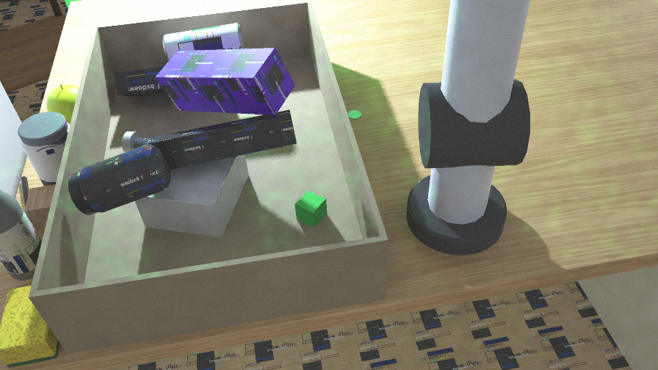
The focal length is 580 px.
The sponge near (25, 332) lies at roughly 68.9 cm from the camera.
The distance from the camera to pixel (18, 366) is 70.0 cm.
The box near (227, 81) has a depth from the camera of 79.7 cm.
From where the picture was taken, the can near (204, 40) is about 98.2 cm away.
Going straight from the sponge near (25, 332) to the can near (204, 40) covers 53.6 cm.
